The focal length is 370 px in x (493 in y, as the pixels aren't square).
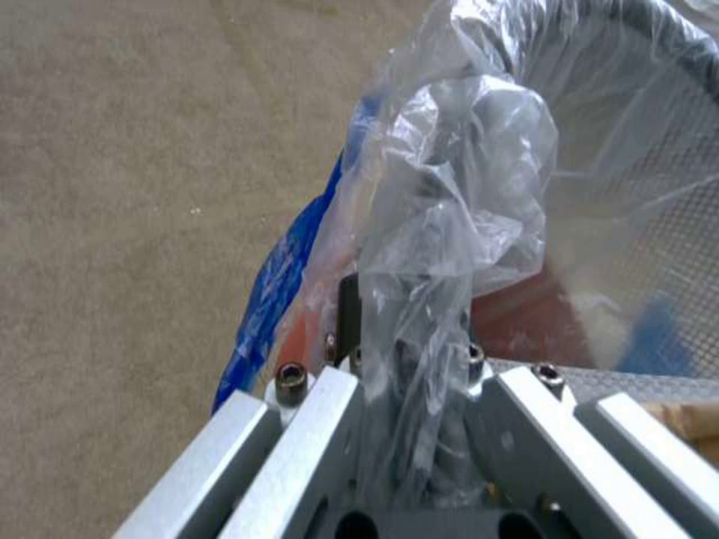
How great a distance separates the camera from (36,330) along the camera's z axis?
15.21 inches

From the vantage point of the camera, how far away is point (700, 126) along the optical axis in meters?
0.153

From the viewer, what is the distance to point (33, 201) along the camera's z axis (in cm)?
46.2

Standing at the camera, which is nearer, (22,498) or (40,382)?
(22,498)

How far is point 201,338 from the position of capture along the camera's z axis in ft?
1.475

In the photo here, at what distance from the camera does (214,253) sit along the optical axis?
52.3cm

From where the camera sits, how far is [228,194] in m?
0.591

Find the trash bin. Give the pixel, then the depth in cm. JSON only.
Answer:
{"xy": [637, 83], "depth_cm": 15.0}

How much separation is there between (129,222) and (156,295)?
0.335 ft

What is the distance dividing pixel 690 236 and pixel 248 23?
981mm

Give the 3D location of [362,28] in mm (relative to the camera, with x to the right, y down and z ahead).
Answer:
(7, -591, 1191)

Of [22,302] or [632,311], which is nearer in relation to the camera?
[632,311]

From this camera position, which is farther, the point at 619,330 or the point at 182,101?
the point at 182,101

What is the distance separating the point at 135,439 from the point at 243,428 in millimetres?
372

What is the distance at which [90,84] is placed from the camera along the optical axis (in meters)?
0.605

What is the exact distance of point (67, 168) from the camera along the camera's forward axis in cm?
50.6

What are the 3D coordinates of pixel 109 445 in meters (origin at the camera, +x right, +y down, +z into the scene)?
(-0.249, 0.131, 0.358)

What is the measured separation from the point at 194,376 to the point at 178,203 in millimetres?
221
